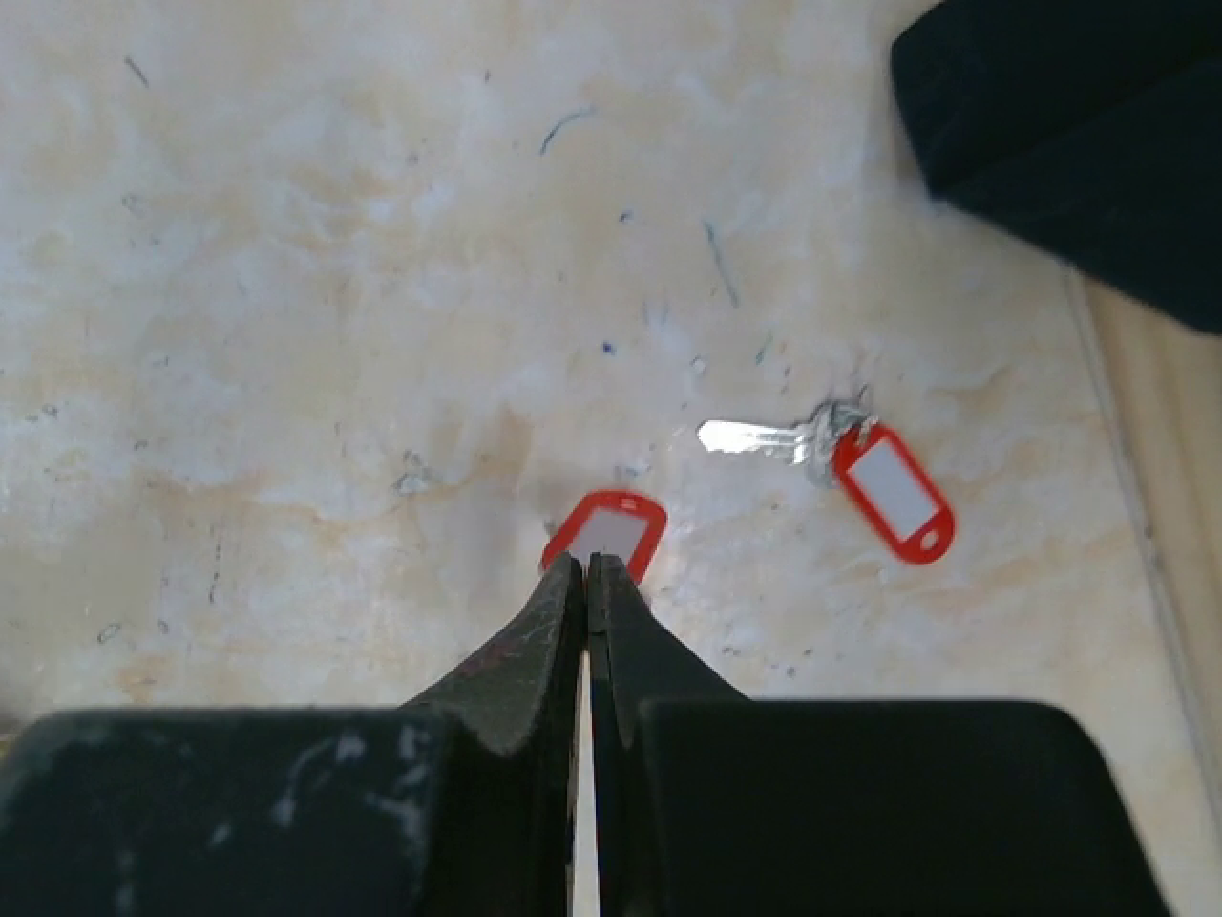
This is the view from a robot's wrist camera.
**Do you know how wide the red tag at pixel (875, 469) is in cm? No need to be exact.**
2 centimetres

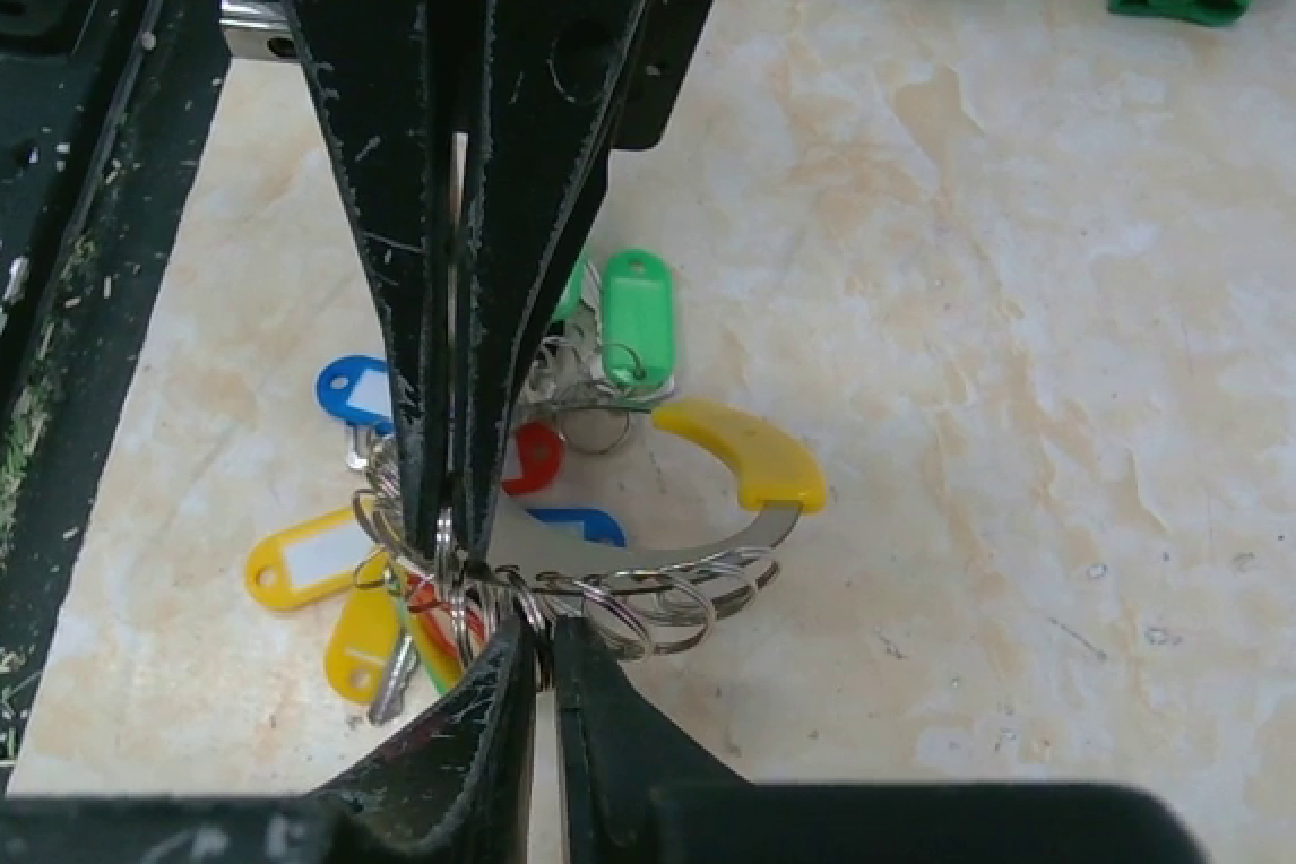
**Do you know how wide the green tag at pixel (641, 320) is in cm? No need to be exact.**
2 centimetres

